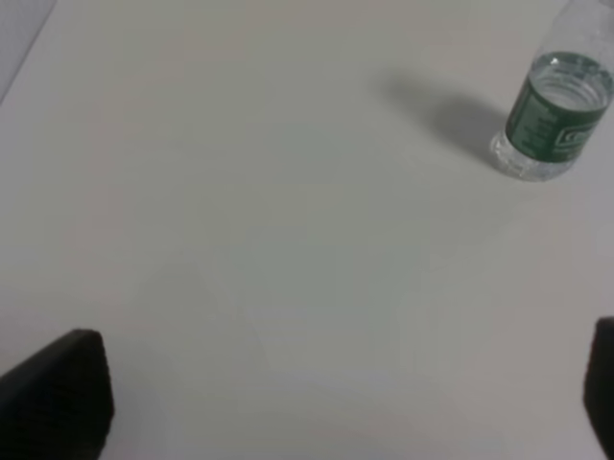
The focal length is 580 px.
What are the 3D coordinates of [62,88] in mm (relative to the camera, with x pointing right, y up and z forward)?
(-201, 117, 473)

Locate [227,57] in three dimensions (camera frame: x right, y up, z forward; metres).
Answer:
(-0.074, 0.153, 0.509)

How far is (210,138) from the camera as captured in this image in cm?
45.0

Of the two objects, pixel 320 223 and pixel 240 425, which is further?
pixel 320 223

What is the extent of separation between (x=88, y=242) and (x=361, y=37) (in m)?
0.31

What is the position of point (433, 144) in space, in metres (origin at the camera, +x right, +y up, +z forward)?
(0.096, 0.071, 0.461)

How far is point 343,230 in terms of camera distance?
15.93 inches

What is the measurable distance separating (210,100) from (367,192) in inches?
6.08

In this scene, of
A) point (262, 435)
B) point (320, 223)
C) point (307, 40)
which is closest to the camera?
point (262, 435)

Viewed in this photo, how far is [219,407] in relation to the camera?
323 mm

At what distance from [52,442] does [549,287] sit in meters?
0.35

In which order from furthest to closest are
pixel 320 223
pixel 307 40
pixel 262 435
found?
pixel 307 40 > pixel 320 223 > pixel 262 435

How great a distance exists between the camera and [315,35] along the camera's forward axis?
53.7cm

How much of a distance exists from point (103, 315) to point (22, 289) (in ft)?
0.17

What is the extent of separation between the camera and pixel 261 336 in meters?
0.35

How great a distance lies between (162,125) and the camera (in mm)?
456

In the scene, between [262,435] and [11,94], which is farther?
[11,94]

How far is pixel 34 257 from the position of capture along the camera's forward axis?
373 mm

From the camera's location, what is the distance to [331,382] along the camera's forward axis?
33.7cm

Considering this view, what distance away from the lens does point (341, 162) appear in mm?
443

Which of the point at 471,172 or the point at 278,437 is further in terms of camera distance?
the point at 471,172

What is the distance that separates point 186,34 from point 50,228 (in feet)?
0.76

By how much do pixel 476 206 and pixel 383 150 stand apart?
0.08 m
